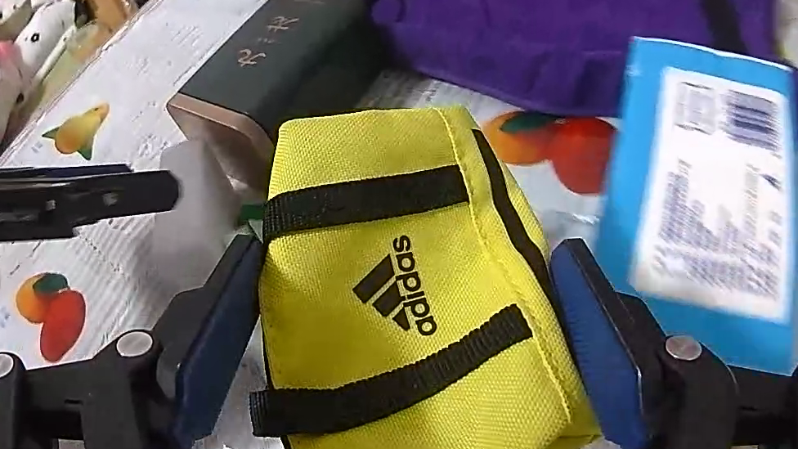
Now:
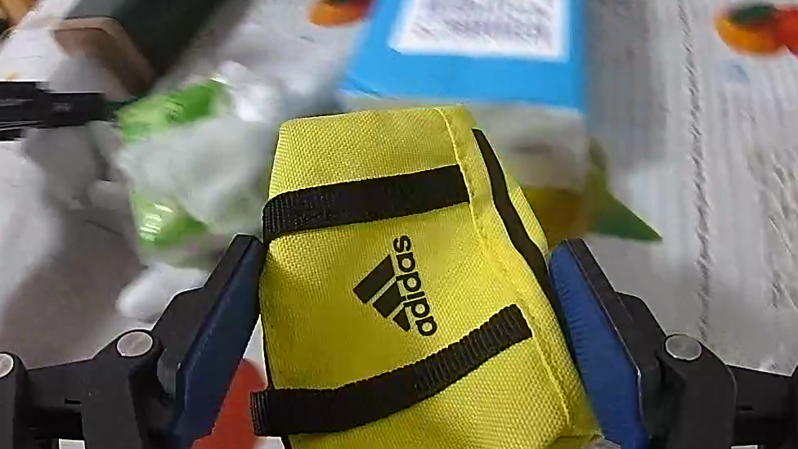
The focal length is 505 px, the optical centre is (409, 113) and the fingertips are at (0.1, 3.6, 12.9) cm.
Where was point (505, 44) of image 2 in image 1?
[738, 294]
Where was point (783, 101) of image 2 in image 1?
out of view
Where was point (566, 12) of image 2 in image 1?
[788, 247]
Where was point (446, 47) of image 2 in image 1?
[683, 291]
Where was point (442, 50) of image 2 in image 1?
[681, 293]
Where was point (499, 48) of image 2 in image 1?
[733, 298]
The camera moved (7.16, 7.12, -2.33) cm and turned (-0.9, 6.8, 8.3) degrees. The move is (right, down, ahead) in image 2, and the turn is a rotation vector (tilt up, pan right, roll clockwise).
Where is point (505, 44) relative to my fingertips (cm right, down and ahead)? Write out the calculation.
Same point in image 1: (738, 294)
Lens distortion: too large to triangulate
Estimated depth: about 17.9 cm
Right of the camera = (x - centre x) * depth / focal length = (505 - 409) * 17.9 / 505 = 3.4 cm
Down from the camera = (y - centre y) * depth / focal length = (44 - 113) * 17.9 / 505 = -2.4 cm
From the fingertips = (right, down, depth) - fingertips = (3.4, -2.4, 17.9) - (0.1, 3.6, 12.9) = (3.3, -6.0, 5.0) cm
Is that point where the fingertips would close? no
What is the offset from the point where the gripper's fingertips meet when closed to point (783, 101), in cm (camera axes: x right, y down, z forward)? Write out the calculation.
Same point in image 1: out of view, so can't triangulate
Estimated depth: about 19.8 cm
Right of the camera: about 18.3 cm
Down from the camera: about -0.6 cm
From the fingertips = (right, down, depth) - fingertips = (18.3, -0.6, 19.8) - (0.1, 3.6, 12.9) = (18.2, -4.2, 6.9) cm
Is that point where the fingertips would close? no
